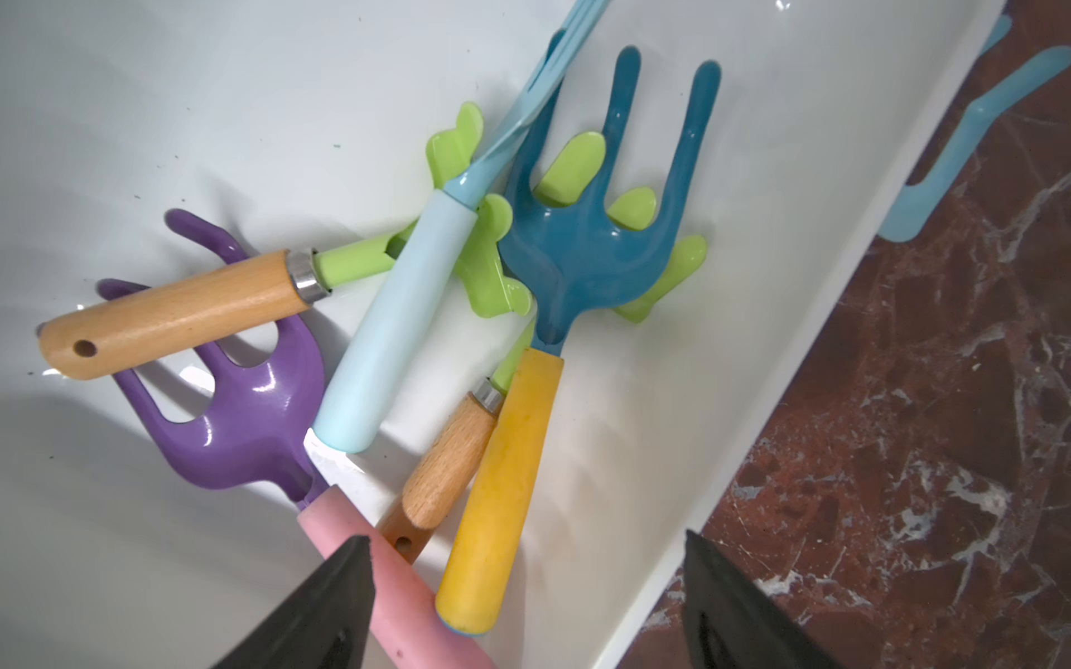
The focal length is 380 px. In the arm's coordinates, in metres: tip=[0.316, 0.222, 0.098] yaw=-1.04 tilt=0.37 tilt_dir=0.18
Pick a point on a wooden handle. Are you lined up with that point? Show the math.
Wooden handle: at (109, 338)
Spot straight below the gripper: (509, 466)
Offset right in the image ~ -0.137 m
Offset up in the image ~ 0.045 m
Image right, in the arm's axes = (cos(yaw), sin(yaw)) = (cos(-1.04), sin(-1.04)) = (0.506, -0.862)
Image up, in the arm's axes = (-sin(yaw), cos(yaw)) = (0.862, 0.506)
Move = offset right * image right + offset up * image up = -0.137 * (0.506, -0.862) + 0.045 * (0.862, 0.506) = (-0.031, 0.141) m
Goal = tip + move = (0.316, 0.222) + (-0.031, 0.141) = (0.285, 0.363) m
Distance to move = sqrt((-0.031)**2 + 0.141**2) = 0.144 m
Lined up (within 0.02 m)? 0.144 >= 0.02, so no
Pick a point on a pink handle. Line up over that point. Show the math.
Pink handle: at (410, 633)
Spot straight below the gripper: (509, 466)
Offset right in the image ~ -0.038 m
Offset up in the image ~ -0.058 m
Image right, in the arm's axes = (cos(yaw), sin(yaw)) = (cos(-1.04), sin(-1.04)) = (0.506, -0.862)
Image up, in the arm's axes = (-sin(yaw), cos(yaw)) = (0.862, 0.506)
Move = offset right * image right + offset up * image up = -0.038 * (0.506, -0.862) + (-0.058) * (0.862, 0.506) = (-0.069, 0.003) m
Goal = tip + move = (0.316, 0.222) + (-0.069, 0.003) = (0.247, 0.225) m
Distance to move = sqrt((-0.069)**2 + 0.003**2) = 0.069 m
Lined up to begin with (within 0.02 m)? 0.069 >= 0.02, so no
